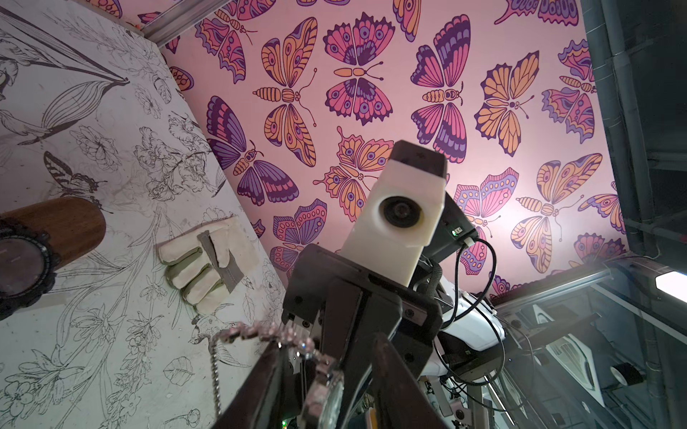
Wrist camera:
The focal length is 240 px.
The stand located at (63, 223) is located 9.8 in from the end effector's fingertips.
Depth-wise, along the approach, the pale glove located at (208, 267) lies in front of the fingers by 11.2 in.
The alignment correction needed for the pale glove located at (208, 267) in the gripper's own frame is 8.9 in to the left and 7.8 in down.
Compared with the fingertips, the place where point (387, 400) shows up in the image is lower.
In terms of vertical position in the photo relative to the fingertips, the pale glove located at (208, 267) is further up.
